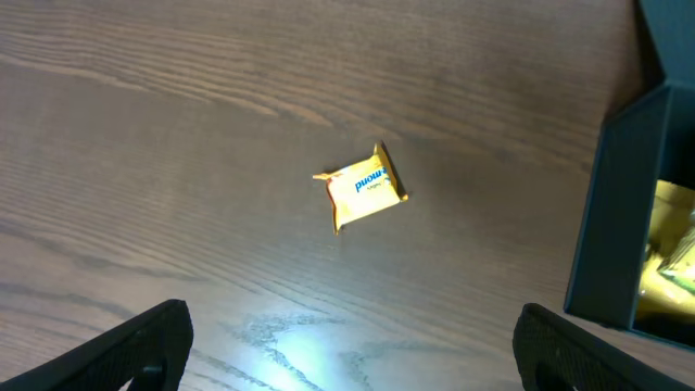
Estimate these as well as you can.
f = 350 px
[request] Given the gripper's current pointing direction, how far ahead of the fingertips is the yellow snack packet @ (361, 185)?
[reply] approx. 0.221 metres
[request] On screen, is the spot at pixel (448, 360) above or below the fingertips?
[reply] below
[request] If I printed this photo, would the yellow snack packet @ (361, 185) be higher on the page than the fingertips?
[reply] yes
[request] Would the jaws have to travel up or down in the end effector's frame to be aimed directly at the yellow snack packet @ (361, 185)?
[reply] down
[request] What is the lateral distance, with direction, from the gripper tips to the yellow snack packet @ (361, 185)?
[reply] 0.010 metres to the right
